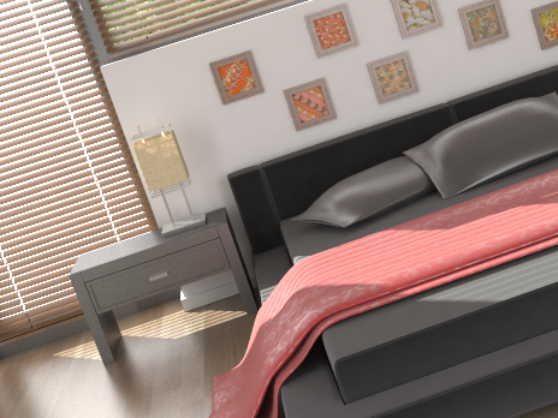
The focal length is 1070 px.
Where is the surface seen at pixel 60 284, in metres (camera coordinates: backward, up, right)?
(-5.41, -0.37, -1.07)

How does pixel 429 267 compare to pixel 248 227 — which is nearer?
pixel 429 267

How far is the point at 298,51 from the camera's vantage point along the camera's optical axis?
16.3ft

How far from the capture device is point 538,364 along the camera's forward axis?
2703mm

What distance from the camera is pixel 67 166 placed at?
5253 mm

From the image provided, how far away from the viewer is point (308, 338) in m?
3.18

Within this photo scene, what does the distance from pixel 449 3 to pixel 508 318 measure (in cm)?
249

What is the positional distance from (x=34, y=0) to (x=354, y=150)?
165 cm

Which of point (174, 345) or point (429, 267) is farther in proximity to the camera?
point (174, 345)

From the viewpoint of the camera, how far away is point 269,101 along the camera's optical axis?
499 cm

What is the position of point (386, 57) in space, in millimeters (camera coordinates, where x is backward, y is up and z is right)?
(-4994, 714, 506)

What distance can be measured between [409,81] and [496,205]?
4.65 feet

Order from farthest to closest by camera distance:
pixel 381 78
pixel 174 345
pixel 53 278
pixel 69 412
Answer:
pixel 53 278, pixel 381 78, pixel 174 345, pixel 69 412

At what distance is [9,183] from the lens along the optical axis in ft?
17.3

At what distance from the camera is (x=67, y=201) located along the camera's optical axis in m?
5.29

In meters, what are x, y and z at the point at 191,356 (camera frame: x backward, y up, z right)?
(-4.39, -0.60, -0.35)

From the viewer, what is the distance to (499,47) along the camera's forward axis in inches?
198

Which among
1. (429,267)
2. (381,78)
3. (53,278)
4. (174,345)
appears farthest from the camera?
(53,278)

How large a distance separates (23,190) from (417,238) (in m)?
2.39

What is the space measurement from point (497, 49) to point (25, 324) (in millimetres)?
2652

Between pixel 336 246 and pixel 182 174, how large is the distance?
0.97 metres

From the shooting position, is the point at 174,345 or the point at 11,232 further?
the point at 11,232

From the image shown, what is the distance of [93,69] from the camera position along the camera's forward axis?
17.1ft
